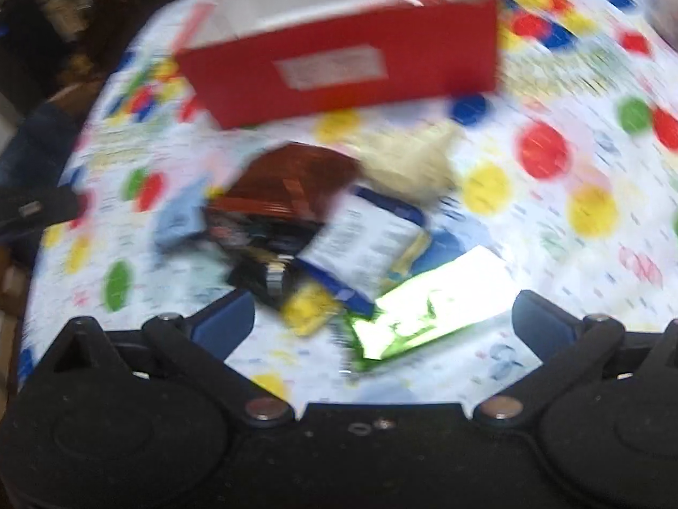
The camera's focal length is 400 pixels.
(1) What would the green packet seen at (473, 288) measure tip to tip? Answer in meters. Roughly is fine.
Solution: roughly 0.12 m
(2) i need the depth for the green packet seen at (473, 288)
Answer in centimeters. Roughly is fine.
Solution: roughly 24 cm
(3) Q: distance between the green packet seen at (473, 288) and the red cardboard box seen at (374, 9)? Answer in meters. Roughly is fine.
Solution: roughly 0.20 m
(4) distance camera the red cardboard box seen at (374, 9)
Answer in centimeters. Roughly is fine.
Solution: roughly 26 cm
